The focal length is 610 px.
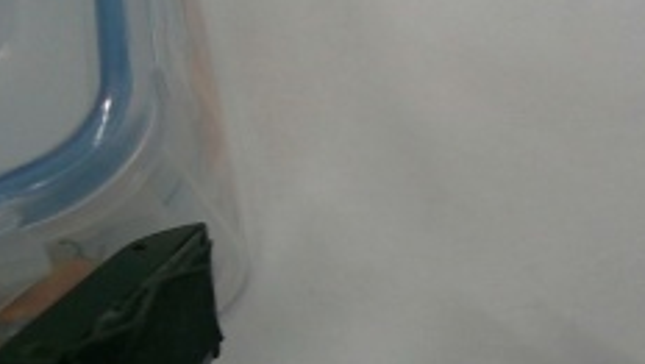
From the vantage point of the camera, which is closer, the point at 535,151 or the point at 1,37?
the point at 535,151

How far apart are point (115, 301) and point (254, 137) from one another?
112 millimetres

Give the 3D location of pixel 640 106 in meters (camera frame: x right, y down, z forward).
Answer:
(0.087, -0.021, 0.155)

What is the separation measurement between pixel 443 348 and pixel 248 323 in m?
0.048

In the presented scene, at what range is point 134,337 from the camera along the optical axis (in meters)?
0.072

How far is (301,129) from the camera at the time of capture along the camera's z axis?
0.180 meters

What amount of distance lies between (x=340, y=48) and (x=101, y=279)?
0.131 m

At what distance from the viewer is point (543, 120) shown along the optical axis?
160mm

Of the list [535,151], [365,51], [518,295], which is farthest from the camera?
[365,51]

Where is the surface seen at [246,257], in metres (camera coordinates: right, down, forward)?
(-0.019, 0.020, 0.161)

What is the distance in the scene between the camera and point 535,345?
128mm

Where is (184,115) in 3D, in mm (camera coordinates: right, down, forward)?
(-41, -20, 194)

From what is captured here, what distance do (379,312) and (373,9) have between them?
0.105 metres

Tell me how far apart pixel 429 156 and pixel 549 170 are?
0.106 feet

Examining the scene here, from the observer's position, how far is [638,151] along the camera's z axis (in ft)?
0.485

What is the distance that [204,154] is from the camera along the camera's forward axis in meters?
0.184

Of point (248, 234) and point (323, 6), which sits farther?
point (323, 6)

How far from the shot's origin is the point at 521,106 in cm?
16.5

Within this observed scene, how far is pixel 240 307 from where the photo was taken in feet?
0.502

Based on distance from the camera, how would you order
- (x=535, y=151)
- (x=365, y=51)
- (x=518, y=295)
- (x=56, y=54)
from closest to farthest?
(x=518, y=295) → (x=535, y=151) → (x=365, y=51) → (x=56, y=54)

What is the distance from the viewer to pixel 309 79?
19.0cm

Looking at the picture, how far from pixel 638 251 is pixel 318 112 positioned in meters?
0.097

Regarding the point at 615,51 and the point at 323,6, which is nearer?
the point at 615,51
